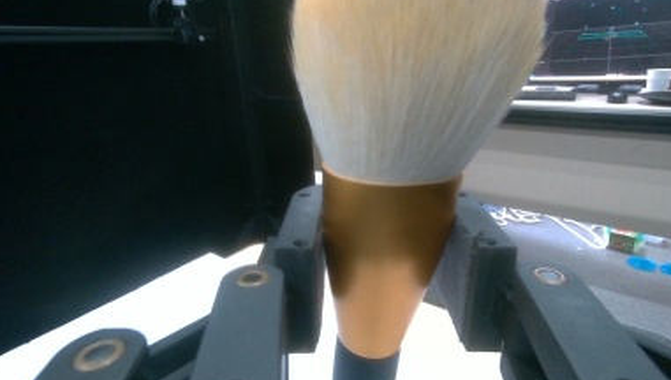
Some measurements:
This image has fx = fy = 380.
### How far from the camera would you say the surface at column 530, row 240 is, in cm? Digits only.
190

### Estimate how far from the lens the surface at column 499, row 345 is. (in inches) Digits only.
3

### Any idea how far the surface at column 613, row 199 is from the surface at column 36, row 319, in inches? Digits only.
71

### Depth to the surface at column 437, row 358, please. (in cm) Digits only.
37

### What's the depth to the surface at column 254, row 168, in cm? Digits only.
146

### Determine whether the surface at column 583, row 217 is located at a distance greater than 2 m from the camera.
no

